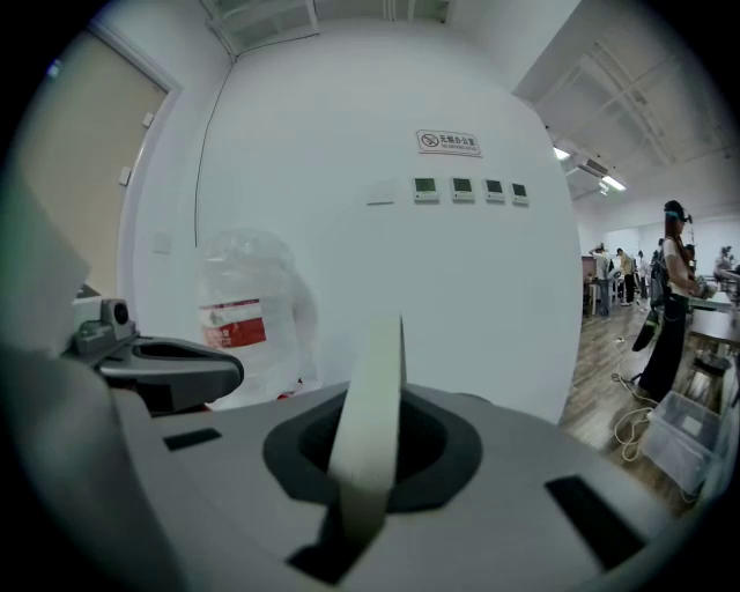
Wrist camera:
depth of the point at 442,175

About 52.3 centimeters.

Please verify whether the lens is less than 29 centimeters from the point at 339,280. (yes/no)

No.

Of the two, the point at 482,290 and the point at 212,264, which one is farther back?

The point at 482,290.

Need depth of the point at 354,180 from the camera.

About 52.8 centimeters.

